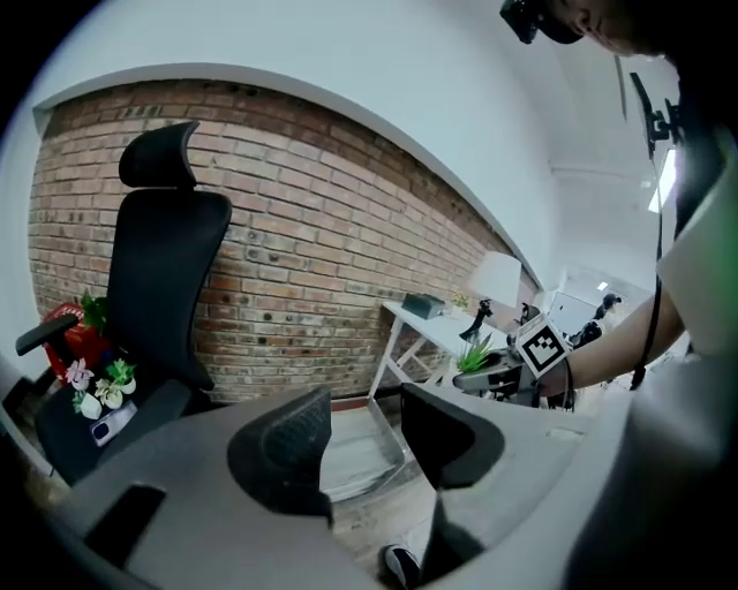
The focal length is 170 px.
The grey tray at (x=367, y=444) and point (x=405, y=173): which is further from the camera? point (x=405, y=173)
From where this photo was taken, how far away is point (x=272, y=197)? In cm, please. about 51.8 centimeters
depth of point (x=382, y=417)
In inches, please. about 23.7 inches
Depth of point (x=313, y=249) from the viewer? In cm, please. about 64.9 centimeters
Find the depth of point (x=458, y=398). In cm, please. about 7.1 centimeters
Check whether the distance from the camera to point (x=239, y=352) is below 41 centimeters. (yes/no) no
